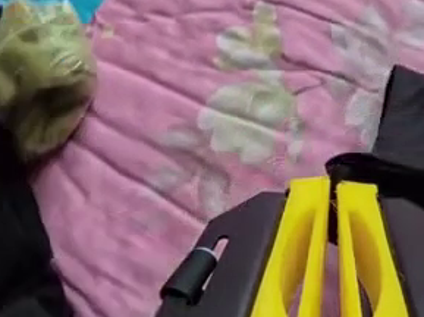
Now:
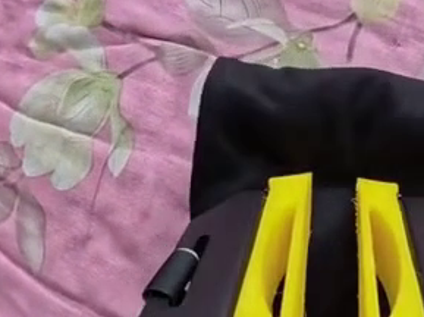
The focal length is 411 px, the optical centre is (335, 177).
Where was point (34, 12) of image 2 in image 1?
[214, 36]
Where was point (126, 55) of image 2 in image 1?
[299, 79]
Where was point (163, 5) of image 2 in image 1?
[324, 50]
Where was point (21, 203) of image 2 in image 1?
[205, 171]
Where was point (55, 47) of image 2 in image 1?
[238, 65]
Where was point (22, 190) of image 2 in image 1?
[209, 161]
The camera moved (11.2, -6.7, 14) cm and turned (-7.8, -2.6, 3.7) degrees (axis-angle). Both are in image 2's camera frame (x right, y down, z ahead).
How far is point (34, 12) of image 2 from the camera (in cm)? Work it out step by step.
In image 1: (214, 36)
Lens distortion: too large to triangulate
Estimated depth ≈ 24.8 cm
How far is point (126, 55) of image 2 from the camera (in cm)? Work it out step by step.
In image 1: (299, 79)
Lens distortion: too large to triangulate
Estimated depth ≈ 24.2 cm
